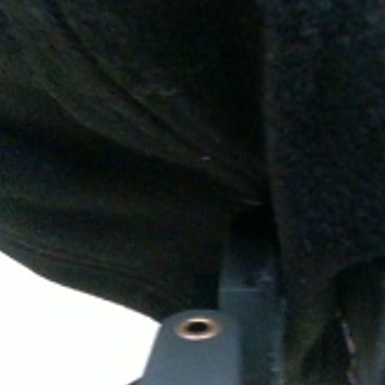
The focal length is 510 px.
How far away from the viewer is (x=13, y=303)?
0.298 m

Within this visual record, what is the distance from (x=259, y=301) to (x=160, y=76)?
0.040m

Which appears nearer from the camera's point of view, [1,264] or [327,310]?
[327,310]

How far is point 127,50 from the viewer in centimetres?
8.4

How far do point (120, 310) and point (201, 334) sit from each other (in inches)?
9.20

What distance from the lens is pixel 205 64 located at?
0.285 feet

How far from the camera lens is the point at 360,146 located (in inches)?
2.52

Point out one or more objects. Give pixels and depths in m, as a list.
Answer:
- dark felt-like cloth (306, 170): 0.068 m

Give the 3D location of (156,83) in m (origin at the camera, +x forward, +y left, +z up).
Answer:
(0.088, 0.006, 0.018)

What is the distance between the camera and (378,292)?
0.247 ft

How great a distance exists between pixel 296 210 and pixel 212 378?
1.04 inches

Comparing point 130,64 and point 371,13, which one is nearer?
point 371,13

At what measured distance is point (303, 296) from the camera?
82 mm

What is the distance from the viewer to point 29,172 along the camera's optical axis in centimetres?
12.1

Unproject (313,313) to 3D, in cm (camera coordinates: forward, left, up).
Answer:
(8.6, -2.1, -2.1)

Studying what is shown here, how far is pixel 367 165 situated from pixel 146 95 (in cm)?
4.1

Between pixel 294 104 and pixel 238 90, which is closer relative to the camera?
pixel 294 104

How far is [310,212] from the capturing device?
0.072 metres
